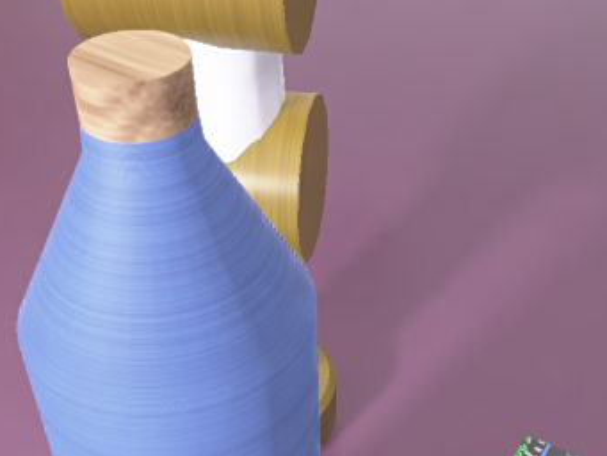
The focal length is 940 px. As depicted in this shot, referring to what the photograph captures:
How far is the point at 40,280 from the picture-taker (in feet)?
0.86

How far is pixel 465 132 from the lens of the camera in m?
0.83

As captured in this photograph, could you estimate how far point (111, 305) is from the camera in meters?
0.24

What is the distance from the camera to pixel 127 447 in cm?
25.6

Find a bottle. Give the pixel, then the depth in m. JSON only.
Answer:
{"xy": [184, 423], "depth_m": 0.250}

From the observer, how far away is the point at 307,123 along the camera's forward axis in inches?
16.64

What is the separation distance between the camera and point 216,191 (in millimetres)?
250
